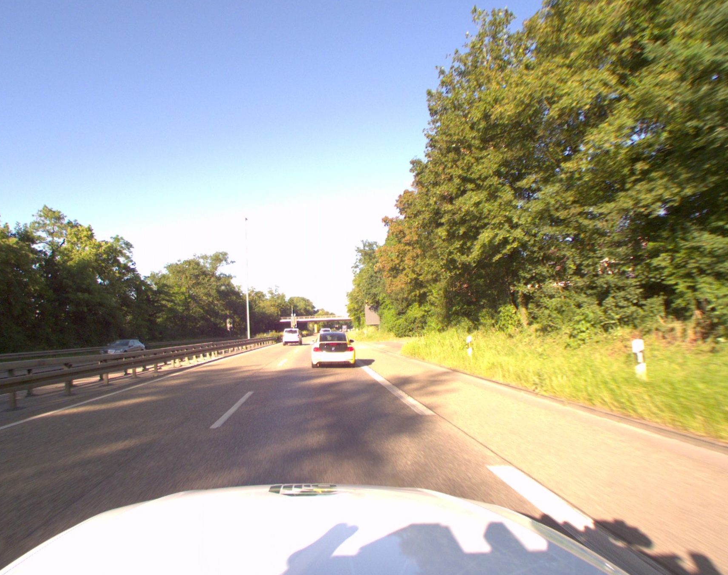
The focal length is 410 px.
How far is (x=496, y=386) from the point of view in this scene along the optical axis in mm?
11498

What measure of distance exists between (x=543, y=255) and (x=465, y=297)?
31.7ft

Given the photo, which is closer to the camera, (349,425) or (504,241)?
(349,425)

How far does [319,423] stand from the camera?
261 inches

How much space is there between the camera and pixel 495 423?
6881 mm

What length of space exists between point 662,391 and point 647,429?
60 cm

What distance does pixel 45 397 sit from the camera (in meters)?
9.82

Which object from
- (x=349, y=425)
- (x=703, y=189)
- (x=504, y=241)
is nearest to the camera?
(x=349, y=425)

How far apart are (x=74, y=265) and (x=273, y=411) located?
40.5m

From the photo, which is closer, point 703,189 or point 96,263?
point 703,189

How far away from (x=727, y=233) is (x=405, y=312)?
1395 inches

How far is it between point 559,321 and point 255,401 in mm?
12171

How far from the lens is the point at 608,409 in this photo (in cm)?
773

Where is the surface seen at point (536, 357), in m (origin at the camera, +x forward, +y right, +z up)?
(12.15, 4.58, -1.96)

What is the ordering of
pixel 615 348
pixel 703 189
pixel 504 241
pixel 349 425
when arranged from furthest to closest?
pixel 504 241
pixel 615 348
pixel 703 189
pixel 349 425

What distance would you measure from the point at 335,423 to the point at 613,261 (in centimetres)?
1113

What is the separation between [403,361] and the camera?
65.9 feet

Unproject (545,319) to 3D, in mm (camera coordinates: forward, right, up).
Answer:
(16190, 6353, -1232)

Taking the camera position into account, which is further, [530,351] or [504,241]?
[504,241]

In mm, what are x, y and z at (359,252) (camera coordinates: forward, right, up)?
(63737, -1310, 5063)

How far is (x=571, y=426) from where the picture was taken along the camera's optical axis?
6.70 m

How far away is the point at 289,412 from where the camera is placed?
7.53m

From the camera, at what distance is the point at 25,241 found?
1241 inches
